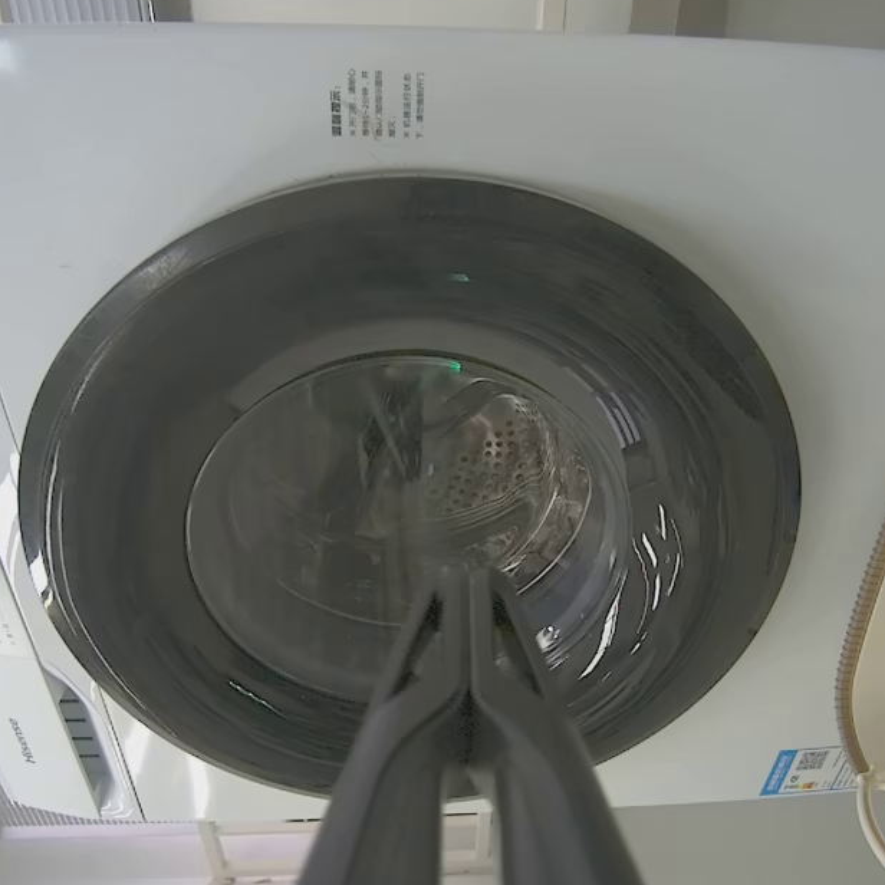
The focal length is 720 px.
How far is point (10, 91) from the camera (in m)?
0.328
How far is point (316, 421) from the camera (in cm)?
45.3
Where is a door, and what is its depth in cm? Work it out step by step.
Pixel: (677, 388)
Opposite edges: (20, 526), (791, 429)
Span in pixels = sqrt((791 - 20)^2 + (526 - 429)^2) = 777 px
Real span ≈ 43.7 cm
Depth = focal length * real span / span in pixels = 720 * 43.7 / 777 = 40.5 cm
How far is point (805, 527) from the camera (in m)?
0.478
